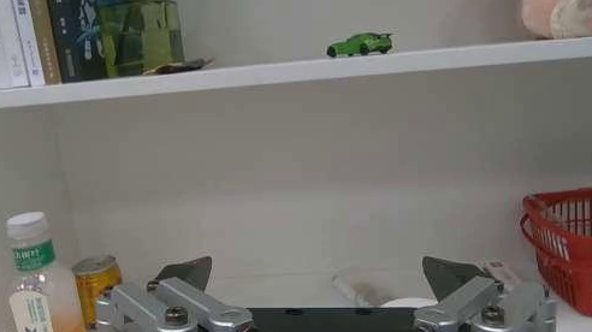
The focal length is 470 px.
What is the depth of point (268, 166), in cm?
74.5
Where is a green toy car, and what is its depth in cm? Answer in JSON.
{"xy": [359, 45], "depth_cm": 53.4}
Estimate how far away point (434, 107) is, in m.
0.707
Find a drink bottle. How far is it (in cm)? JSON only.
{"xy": [42, 302], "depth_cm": 52.5}
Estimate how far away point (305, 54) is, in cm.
70.2
